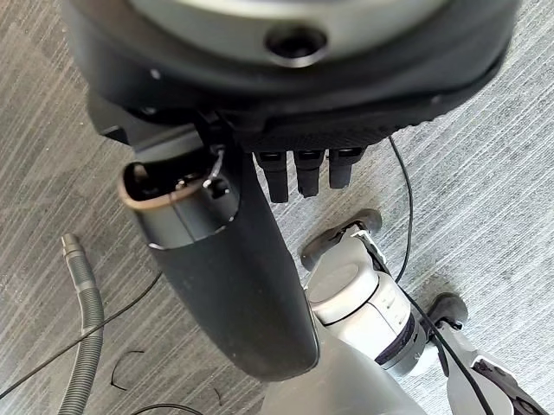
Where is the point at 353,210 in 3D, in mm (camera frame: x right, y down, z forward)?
(169, -13, 566)

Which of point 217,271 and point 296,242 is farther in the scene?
point 296,242

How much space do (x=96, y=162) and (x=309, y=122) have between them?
757 millimetres

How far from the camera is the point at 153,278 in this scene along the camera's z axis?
67.1 cm

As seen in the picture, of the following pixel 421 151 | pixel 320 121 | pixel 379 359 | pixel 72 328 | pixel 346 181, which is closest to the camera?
pixel 320 121

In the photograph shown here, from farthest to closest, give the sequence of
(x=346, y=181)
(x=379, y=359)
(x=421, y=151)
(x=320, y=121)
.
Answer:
1. (x=421, y=151)
2. (x=379, y=359)
3. (x=346, y=181)
4. (x=320, y=121)

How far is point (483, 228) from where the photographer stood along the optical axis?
53.1 cm

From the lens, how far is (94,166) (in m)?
0.660

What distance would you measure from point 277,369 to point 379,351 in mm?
200

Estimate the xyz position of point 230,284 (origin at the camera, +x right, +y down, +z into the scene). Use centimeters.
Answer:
(-1.2, 1.8, 7.1)

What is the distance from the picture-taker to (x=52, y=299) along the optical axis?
767 mm

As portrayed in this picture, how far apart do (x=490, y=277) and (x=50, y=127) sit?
109.6cm

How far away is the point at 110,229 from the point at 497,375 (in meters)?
0.805

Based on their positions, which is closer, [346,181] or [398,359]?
[346,181]

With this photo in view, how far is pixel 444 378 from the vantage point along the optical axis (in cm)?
58.3

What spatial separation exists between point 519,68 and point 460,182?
230 millimetres

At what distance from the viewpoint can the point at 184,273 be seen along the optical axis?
6.8cm

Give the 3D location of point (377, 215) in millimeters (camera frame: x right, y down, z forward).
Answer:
(217, -2, 554)

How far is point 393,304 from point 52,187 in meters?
0.856

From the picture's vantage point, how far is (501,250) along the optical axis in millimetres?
532

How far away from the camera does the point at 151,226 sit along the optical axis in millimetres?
63

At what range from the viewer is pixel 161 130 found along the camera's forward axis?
61 mm

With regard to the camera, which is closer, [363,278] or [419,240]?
[363,278]
